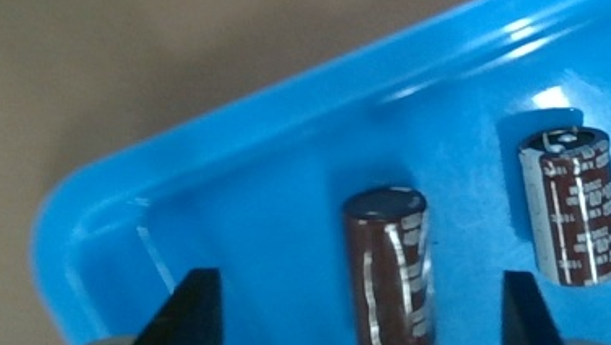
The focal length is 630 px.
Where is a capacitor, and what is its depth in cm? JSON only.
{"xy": [385, 218], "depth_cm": 19.7}
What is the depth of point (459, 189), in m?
0.225
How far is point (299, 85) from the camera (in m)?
0.184
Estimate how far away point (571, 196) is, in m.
0.198
